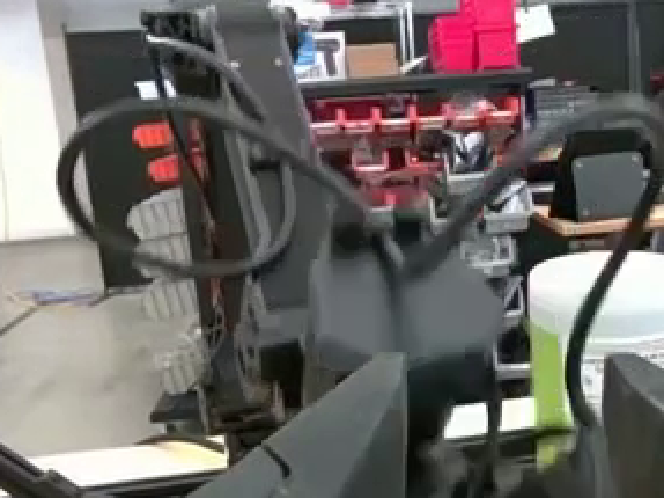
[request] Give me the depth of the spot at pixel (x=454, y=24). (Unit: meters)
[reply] 2.14
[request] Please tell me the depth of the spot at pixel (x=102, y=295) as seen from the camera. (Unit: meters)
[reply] 4.94
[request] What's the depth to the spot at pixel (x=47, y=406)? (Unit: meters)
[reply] 3.22
